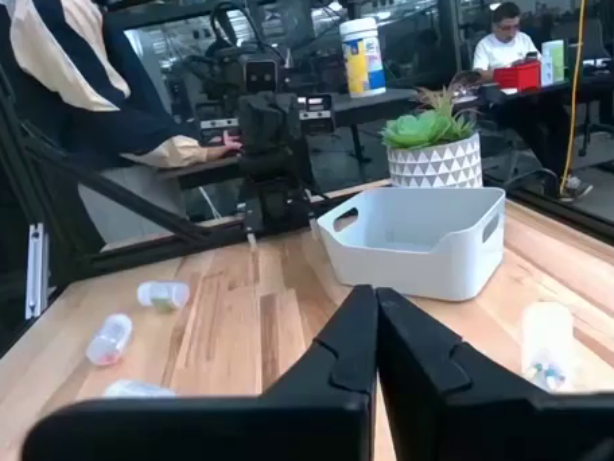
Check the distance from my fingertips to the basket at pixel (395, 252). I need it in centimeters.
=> 35.2
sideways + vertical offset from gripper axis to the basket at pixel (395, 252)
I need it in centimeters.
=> 4.8 right; 13.0 down
